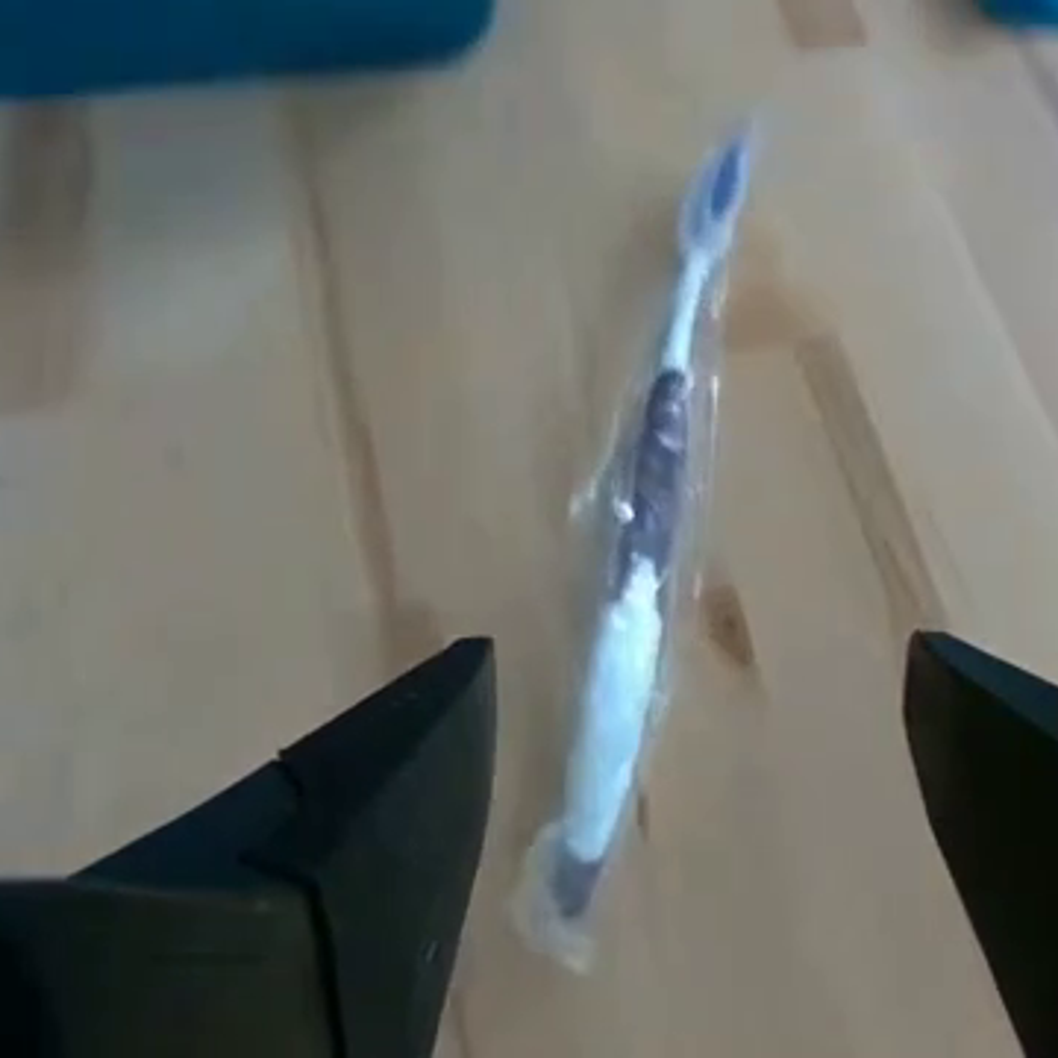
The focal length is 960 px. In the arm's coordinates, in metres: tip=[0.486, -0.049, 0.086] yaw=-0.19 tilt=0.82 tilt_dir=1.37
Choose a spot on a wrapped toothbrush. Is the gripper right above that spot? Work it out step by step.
Wrapped toothbrush: at (645, 530)
Where the gripper would land: (678, 815)
Offset right in the image ≈ -0.007 m
Offset up in the image ≈ 0.058 m
Image right, in the arm's axes = (cos(yaw), sin(yaw)) = (cos(-0.19), sin(-0.19)) = (0.982, -0.189)
Image up, in the arm's axes = (-sin(yaw), cos(yaw)) = (0.189, 0.982)
Move = offset right * image right + offset up * image up = -0.007 * (0.982, -0.189) + 0.058 * (0.189, 0.982) = (0.004, 0.058) m
New position = tip + move = (0.486, -0.049) + (0.004, 0.058) = (0.490, 0.009) m
Length of the move = sqrt(0.004^2 + 0.058^2) = 0.058 m
Lined up (within 0.02 m)? 0.058 >= 0.02, so no
